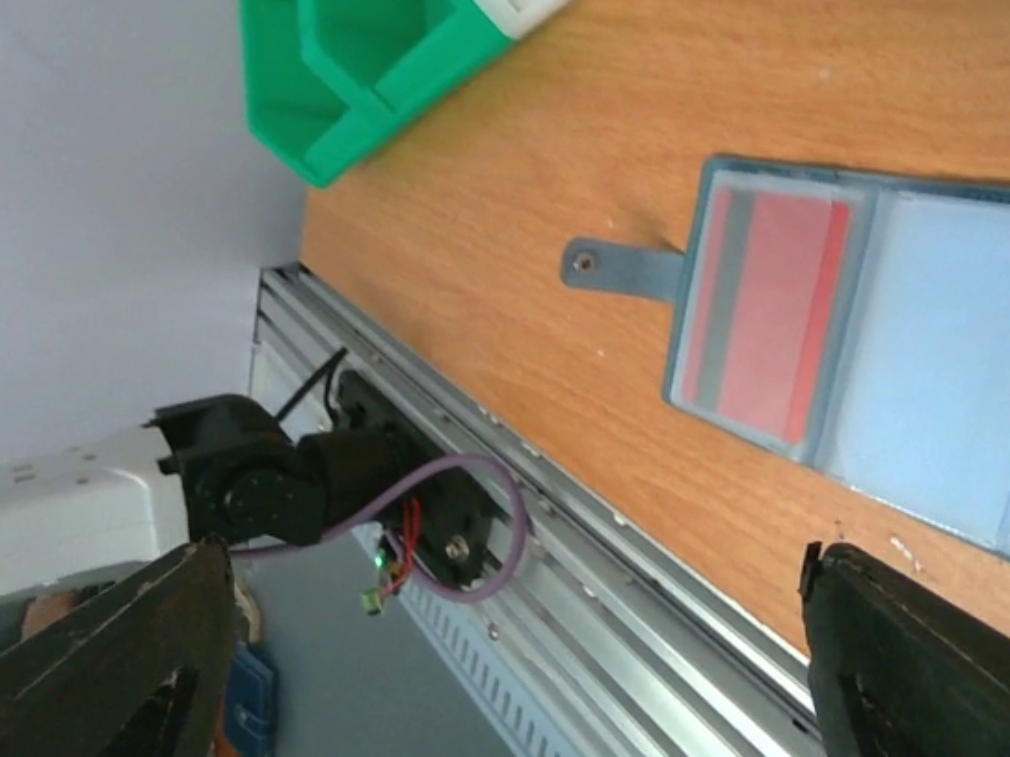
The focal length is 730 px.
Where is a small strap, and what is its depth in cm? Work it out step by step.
Pixel: (605, 266)
Endpoints: (563, 259), (679, 277)
Size in pixels = sqrt((679 - 563)^2 + (277 - 259)^2) = 117 px
True size: about 5.0 cm
Depth = focal length * true size / size in pixels = 730 * 5.0 / 117 = 31.2 cm
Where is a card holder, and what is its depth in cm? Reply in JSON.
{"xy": [903, 335], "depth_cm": 22.5}
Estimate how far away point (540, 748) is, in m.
0.384
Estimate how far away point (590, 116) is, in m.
0.350
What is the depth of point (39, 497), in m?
0.341
